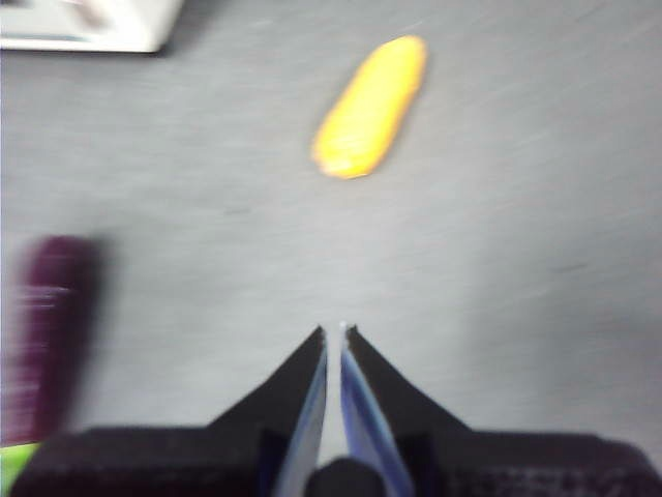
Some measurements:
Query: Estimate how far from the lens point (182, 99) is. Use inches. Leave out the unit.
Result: 16.5
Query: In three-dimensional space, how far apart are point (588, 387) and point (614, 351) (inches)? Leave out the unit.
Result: 1.2
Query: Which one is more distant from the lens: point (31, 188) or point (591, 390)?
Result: point (31, 188)
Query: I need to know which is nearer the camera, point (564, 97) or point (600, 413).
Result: point (600, 413)
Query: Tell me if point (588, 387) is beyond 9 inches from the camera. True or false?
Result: True
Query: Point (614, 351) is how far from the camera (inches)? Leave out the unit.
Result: 11.5
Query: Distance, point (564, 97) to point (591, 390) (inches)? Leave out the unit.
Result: 8.9
